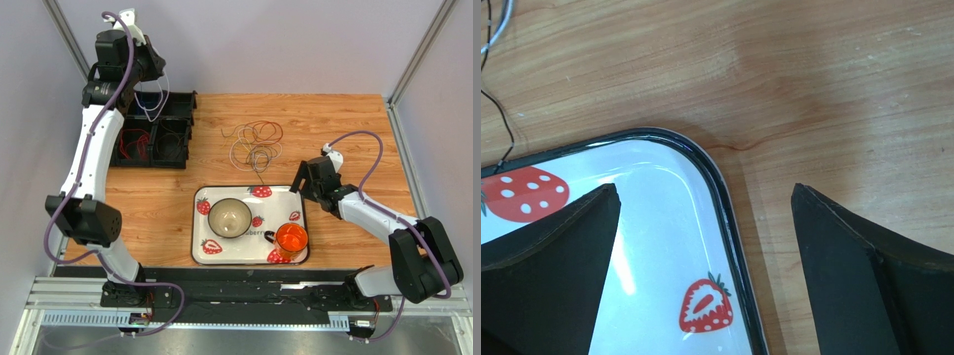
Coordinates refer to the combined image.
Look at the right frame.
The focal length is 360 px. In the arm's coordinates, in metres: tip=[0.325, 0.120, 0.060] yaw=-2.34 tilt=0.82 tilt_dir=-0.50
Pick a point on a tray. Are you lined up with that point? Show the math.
Tray: at (663, 206)
Spot straight below the gripper: (719, 183)
Error right in the image ≈ -0.035 m
Error up in the image ≈ -0.017 m
Image right, in the arm's axes = (cos(yaw), sin(yaw)) = (cos(-2.34), sin(-2.34)) = (-0.696, -0.718)
Image up, in the arm's axes = (-sin(yaw), cos(yaw)) = (0.718, -0.696)
Move = error right · image right + error up · image up = -0.035 · (-0.696, -0.718) + (-0.017) · (0.718, -0.696) = (0.012, 0.037) m
Target = tip + move = (0.325, 0.120) + (0.012, 0.037) = (0.337, 0.157) m
Distance to move = √(0.012² + 0.037²) = 0.039 m
Lined up (within 0.02 m)? 0.039 ≥ 0.02, so no
